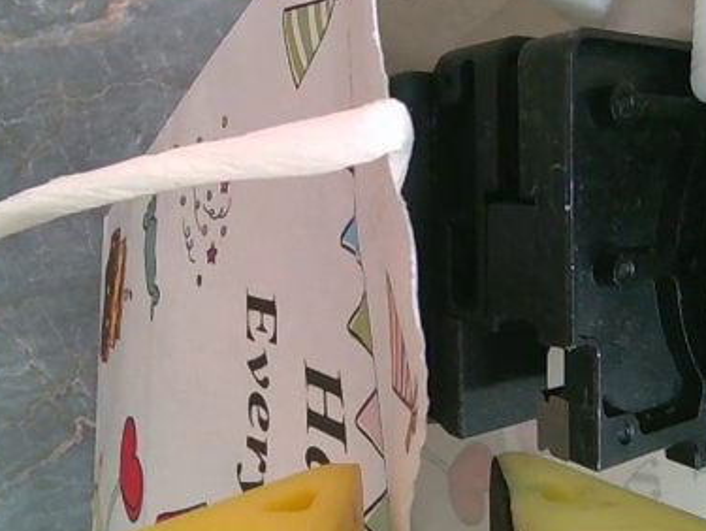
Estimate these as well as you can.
Q1. Which object, the bag wall at (258, 332) or the spot at (450, 418), has more distance to the camera? Reply in plain English.
A1. Between the spot at (450, 418) and the bag wall at (258, 332), the one that lies farther from the camera is the bag wall at (258, 332).

Q2. Which object, the spot at (255, 377) or the spot at (575, 78), has more distance to the camera? Reply in plain English.
A2. Between the spot at (575, 78) and the spot at (255, 377), the one that lies farther from the camera is the spot at (255, 377).

Q3. How far is the spot at (659, 166) located from the bag wall at (258, 332) in metres? Reply in plain English.
A3. Measured in 3D, the distance from the spot at (659, 166) to the bag wall at (258, 332) is 0.083 m.

Q4. Along the viewing direction, how far away is the spot at (659, 166) in metres? Reply in plain English.
A4. The distance from the camera to the spot at (659, 166) comes out to 0.102 m.

Q5. Let me know the depth of the spot at (693, 257). (in metres) Reply in plain English.
A5. The spot at (693, 257) sits 0.104 m from the camera.

Q6. What is the true 3D distance from the spot at (531, 85) to the spot at (255, 377) in metres? Reply in plain English.
A6. The real-world distance between the spot at (531, 85) and the spot at (255, 377) is approximately 0.084 m.

Q7. How far is the spot at (697, 48) from me, looking through this camera in metres? Reply in plain English.
A7. From the viewpoint of this photo, the spot at (697, 48) is 0.100 m away.

Q8. Measure how far the spot at (450, 418) and the spot at (697, 48) are from each other. (in metres) Reply in plain English.
A8. The estimated distance from the spot at (697, 48) to the spot at (450, 418) is 0.069 m.

